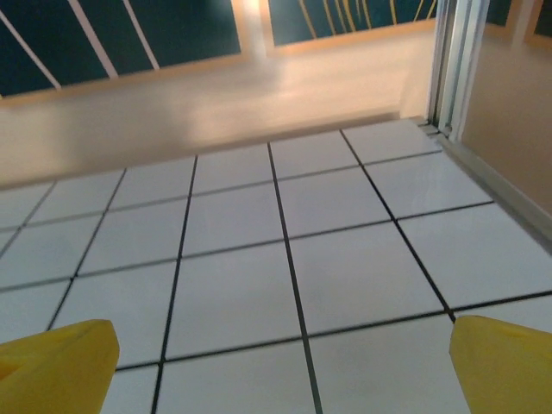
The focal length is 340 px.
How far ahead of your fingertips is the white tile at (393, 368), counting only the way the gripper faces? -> 75 millimeters
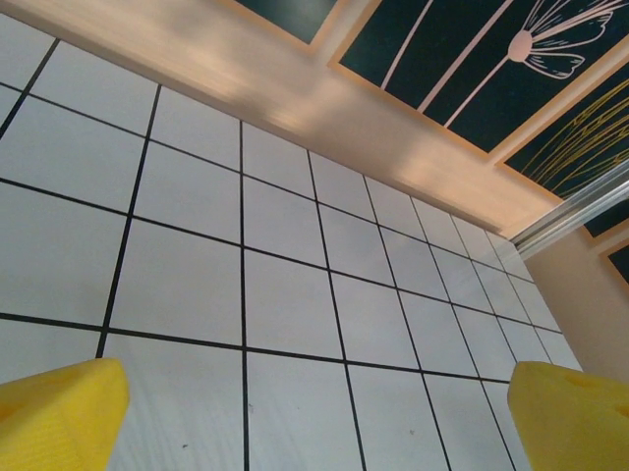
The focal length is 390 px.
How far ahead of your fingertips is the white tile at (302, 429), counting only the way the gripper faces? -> 126 millimeters
